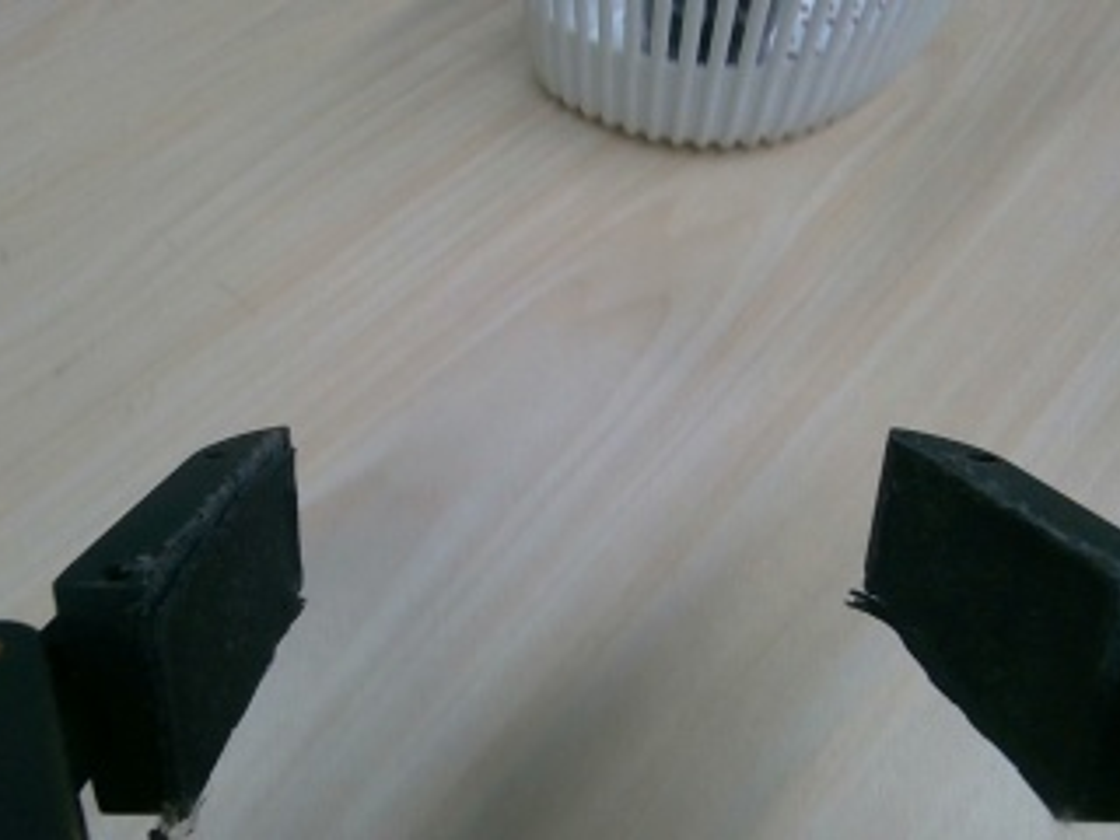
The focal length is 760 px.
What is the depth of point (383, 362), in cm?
20.0
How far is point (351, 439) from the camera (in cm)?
18.9
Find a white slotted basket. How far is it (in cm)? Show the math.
Pixel: (635, 64)
Edge pixels: (540, 73), (894, 73)
Size in the image = 894 - 540 = 354 px
Physical size ≈ 10.5 cm
Distance = focal length × physical size / size in the image = 760 × 10.5 / 354 = 22.5 cm
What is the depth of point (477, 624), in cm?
16.5
